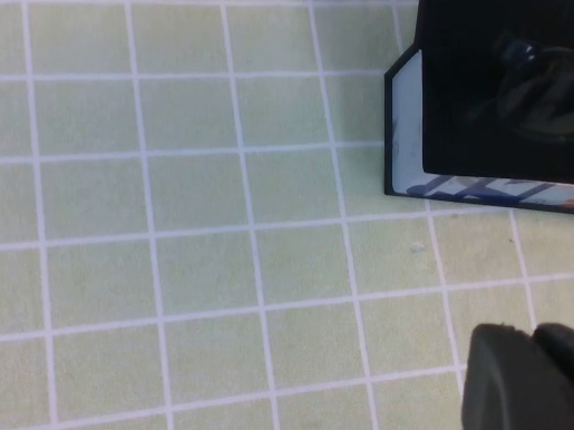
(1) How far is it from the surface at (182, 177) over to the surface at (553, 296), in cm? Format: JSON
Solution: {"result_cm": 20.5}
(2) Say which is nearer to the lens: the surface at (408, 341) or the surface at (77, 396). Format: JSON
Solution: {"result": "surface at (77, 396)"}
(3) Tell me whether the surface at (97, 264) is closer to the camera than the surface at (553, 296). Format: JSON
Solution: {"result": true}
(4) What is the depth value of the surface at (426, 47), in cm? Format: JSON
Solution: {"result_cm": 33.0}
